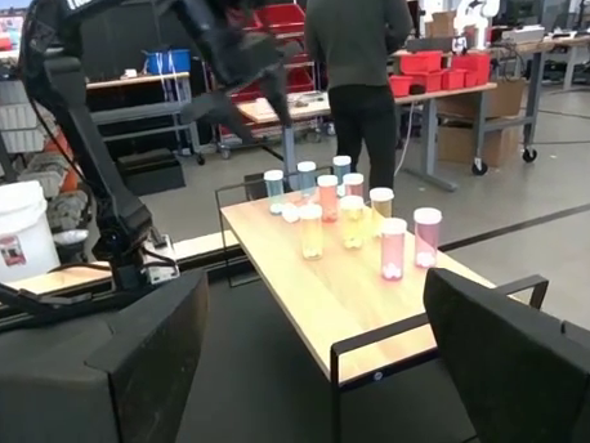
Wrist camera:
**how far forward along the approach axis is the pink bottle at (425, 215) relative to the finger tips
Answer in inches. Round it.**
Around 12 inches

**Do we move right or left to line up with the pink bottle at (425, 215)?**
Right

